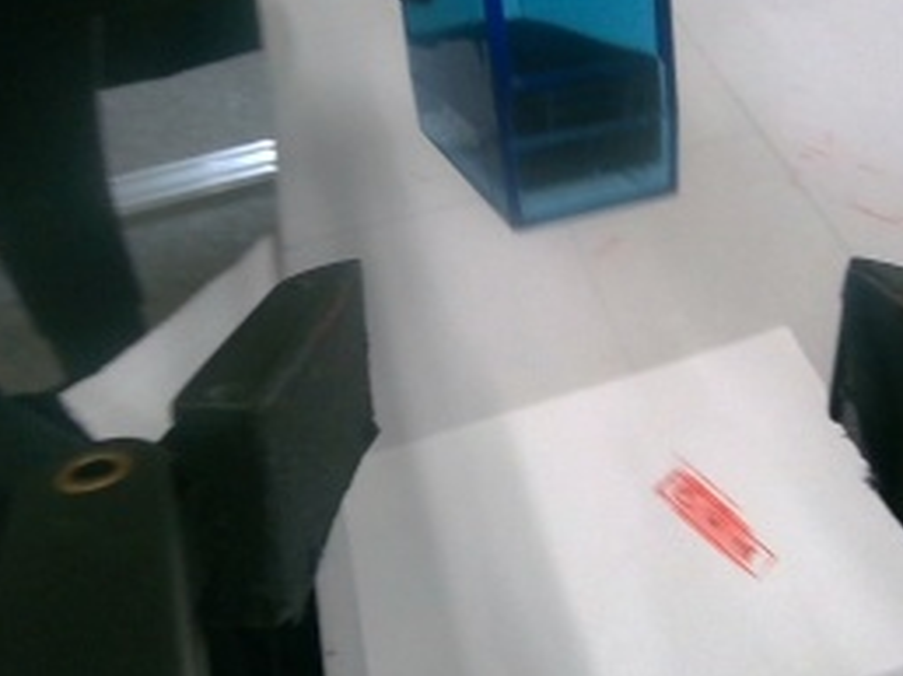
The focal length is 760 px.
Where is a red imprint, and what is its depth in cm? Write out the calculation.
Location: (698, 502)
Endpoints: (670, 474), (764, 568)
Span in the image = √((764 − 670)² + (568 − 474)²) = 133 px
Actual span ≈ 3.5 cm
Depth = focal length × actual span ÷ span in the image = 760 × 3.5 ÷ 133 = 20.0 cm
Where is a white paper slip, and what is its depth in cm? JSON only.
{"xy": [635, 537], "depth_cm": 21.3}
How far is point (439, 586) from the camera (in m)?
0.208
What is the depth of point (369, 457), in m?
0.234
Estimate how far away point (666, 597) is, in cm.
20.2
